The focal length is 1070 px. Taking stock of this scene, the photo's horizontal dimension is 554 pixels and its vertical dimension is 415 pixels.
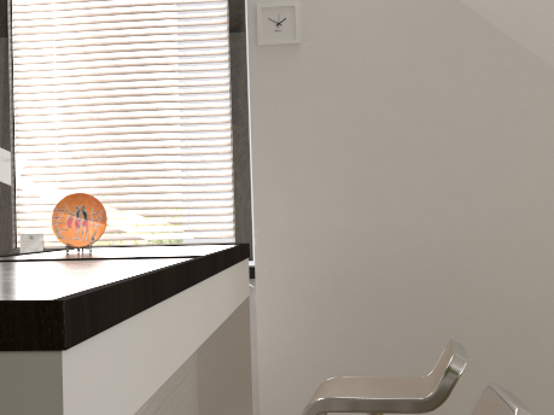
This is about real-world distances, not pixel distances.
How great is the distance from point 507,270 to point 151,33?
1.89 meters

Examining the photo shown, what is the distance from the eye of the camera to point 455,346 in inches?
120

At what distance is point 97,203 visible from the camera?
343 centimetres

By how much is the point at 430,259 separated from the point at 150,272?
9.57ft

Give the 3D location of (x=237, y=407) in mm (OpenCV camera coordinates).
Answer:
(-151, 746, 4034)

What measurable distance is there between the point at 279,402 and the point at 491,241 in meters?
1.10

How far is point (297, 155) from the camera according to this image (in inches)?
180

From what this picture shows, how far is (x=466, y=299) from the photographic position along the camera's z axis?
454 centimetres

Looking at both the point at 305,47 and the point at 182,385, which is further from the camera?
the point at 305,47

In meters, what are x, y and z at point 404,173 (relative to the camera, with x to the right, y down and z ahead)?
(0.53, -0.15, 4.56)

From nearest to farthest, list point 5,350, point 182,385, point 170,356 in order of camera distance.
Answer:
point 5,350, point 170,356, point 182,385

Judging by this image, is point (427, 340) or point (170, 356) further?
point (427, 340)

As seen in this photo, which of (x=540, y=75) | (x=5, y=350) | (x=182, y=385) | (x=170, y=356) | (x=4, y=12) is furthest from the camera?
(x=4, y=12)

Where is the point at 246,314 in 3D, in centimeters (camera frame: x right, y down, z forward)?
(-12, 40, 404)

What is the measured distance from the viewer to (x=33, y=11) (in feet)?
16.2

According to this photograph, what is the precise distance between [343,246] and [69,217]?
149 cm

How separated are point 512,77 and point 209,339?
168cm

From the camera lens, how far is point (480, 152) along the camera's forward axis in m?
4.55

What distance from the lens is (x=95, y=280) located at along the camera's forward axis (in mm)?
1605

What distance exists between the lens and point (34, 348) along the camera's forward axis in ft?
3.68

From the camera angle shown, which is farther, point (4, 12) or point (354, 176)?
point (4, 12)

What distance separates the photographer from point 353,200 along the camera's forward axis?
4.56 meters

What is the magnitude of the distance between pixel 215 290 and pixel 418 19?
218 cm
